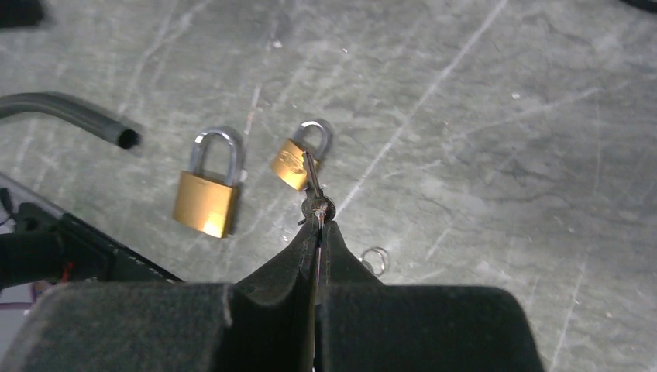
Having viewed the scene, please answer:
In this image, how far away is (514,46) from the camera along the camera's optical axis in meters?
0.23

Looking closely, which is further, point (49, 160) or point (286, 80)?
point (49, 160)

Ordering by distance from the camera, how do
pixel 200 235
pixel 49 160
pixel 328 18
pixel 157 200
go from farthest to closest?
pixel 49 160, pixel 157 200, pixel 200 235, pixel 328 18

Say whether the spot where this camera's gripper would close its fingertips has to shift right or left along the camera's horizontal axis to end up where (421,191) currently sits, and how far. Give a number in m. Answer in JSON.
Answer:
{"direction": "right", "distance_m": 0.072}

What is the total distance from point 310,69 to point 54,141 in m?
0.39

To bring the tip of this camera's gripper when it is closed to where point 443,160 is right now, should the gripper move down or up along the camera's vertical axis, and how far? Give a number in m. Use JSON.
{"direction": "up", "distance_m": 0.036}

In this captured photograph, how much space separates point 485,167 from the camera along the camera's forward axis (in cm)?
23.8

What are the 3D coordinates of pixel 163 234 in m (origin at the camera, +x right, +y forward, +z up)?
(-0.186, 0.364, -0.054)

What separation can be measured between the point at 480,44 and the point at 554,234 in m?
0.14

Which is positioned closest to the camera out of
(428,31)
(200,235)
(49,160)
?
(428,31)

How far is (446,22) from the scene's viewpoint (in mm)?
247

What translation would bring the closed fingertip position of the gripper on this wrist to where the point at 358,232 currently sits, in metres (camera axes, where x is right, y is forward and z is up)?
(0.025, 0.126, -0.021)

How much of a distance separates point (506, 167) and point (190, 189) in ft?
0.91

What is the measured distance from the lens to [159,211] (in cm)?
36.7

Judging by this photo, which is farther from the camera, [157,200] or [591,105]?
[157,200]

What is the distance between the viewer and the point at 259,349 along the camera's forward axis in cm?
4.7

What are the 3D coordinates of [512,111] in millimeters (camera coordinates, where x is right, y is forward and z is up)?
(123, 231, 51)

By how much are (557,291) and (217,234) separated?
0.28 m

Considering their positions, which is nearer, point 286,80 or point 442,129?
point 442,129

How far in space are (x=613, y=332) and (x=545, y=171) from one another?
0.11m

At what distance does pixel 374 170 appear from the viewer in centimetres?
26.9

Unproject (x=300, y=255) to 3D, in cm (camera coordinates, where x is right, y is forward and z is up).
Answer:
(-1.0, 9.9, -2.1)

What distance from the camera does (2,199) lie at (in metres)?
0.48

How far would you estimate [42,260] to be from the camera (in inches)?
15.40

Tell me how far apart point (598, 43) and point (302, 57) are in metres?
0.21

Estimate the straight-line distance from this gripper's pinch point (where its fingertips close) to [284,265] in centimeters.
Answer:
5.9

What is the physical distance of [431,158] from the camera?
0.827 feet
